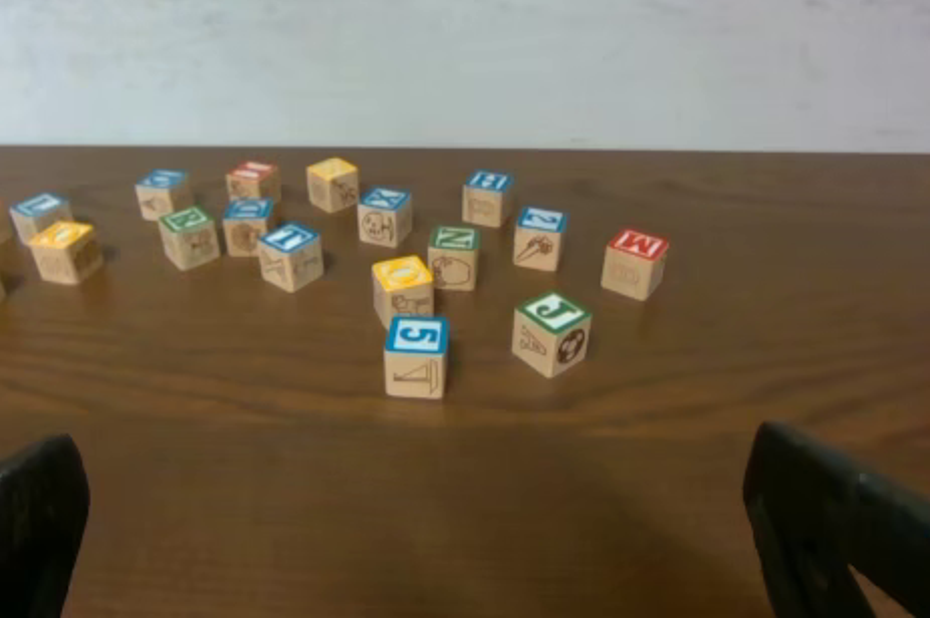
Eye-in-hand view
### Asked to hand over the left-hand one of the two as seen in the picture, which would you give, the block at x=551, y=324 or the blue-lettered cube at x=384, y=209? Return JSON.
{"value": "the blue-lettered cube"}

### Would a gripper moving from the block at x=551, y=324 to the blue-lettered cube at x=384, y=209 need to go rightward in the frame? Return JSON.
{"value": "no"}

